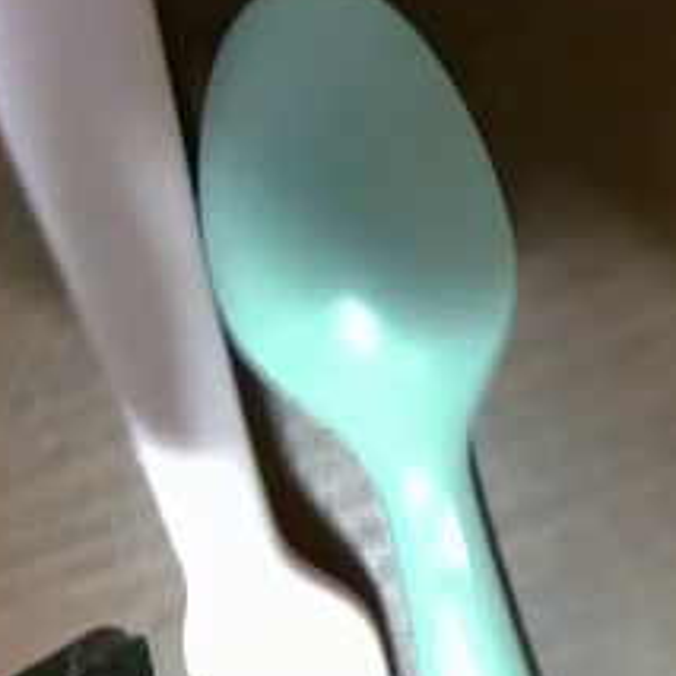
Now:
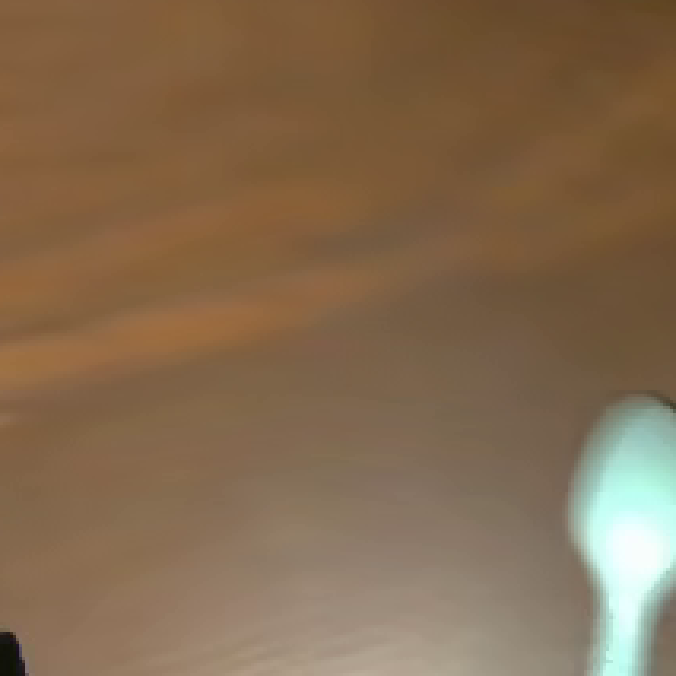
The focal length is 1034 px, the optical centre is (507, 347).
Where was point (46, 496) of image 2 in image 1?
out of view
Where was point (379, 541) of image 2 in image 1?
[43, 370]
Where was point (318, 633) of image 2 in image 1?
out of view
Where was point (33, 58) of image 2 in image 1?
out of view
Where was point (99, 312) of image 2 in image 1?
out of view
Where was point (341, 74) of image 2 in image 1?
out of view
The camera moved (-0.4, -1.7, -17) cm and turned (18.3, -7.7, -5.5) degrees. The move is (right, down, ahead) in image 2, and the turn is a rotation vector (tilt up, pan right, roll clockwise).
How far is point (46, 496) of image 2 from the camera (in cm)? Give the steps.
In image 1: out of view, so can't triangulate
Depth by eye ≈ 30.0 cm
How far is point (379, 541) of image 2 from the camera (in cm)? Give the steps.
In image 1: (43, 370)
Lens distortion: small
With the camera's turn undone = (43, 370) rotated by (-18.3, 7.7, 5.5) degrees = (167, 665)
Disparity in x = 167 - 379 = -212 px
Pixels from centre = 167 - 507 = -340 px
Depth = (focal length · move right - pixels from centre · move ahead) / disparity = (1034 · (-0.4) - (-340) · (-17)) / (-212) = (-413.6 - 5780) / (-212) = -6193.6 / (-212) = 29.2 cm
